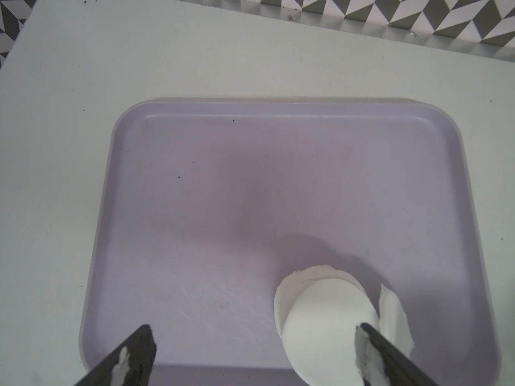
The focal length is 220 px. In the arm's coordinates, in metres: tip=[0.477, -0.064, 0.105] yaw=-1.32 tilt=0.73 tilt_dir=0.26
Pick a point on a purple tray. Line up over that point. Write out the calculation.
Purple tray: pixel (218, 200)
Where the gripper would land: (239, 295)
Offset right in the image: about -0.019 m
Offset up in the image: about 0.078 m
Image right, in the arm's axes = (cos(yaw), sin(yaw)) = (cos(-1.32), sin(-1.32)) = (0.248, -0.969)
Image up, in the arm's axes = (-sin(yaw), cos(yaw)) = (0.969, 0.248)
Move = offset right * image right + offset up * image up = -0.019 * (0.248, -0.969) + 0.078 * (0.969, 0.248) = (0.071, 0.038) m
Goal = tip + move = (0.477, -0.064) + (0.071, 0.038) = (0.548, -0.026) m
Distance to move = sqrt(0.071^2 + 0.038^2) = 0.081 m
Lined up to begin with (within 0.02 m)? 0.081 >= 0.02, so no
